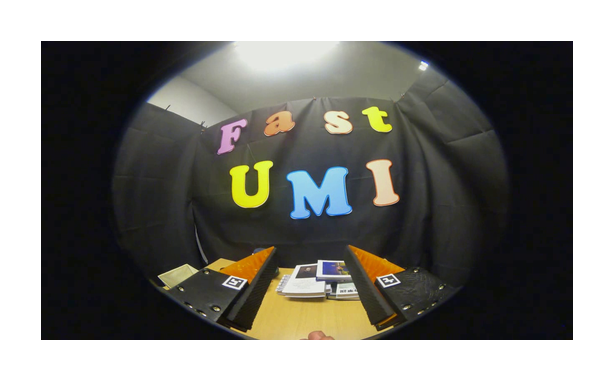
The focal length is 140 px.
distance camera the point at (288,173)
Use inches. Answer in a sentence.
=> The distance between the lens and the point at (288,173) is 31.1 inches.
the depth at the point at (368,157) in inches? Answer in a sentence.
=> The point at (368,157) appears at a camera distance of 29.1 inches.
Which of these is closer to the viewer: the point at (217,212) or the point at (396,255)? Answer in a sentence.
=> Of the two, the point at (217,212) and the point at (396,255), the one nearest the camera is the point at (396,255).
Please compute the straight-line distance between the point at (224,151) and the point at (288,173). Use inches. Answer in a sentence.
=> The point at (224,151) and the point at (288,173) sit about 24.6 inches from each other.
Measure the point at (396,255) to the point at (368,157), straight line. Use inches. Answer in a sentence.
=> The point at (396,255) and the point at (368,157) sit about 28.9 inches from each other.
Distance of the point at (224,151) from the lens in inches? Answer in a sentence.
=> The point at (224,151) lies at roughly 34.7 inches from the camera.
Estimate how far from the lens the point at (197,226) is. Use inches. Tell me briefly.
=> The point at (197,226) is at a depth of 34.6 inches.
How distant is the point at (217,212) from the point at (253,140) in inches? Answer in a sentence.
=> The Euclidean distance from the point at (253,140) to the point at (217,212) measures 26.6 inches.
